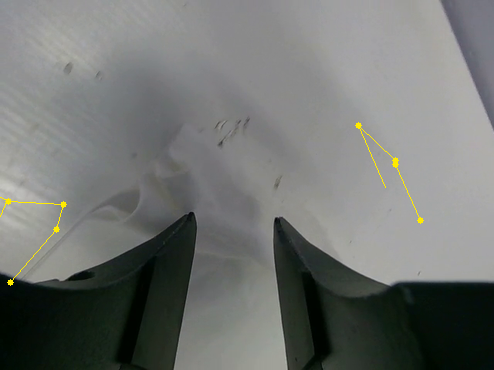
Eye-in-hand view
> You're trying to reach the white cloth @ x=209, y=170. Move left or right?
left
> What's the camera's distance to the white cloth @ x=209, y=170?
Close to 178 mm.
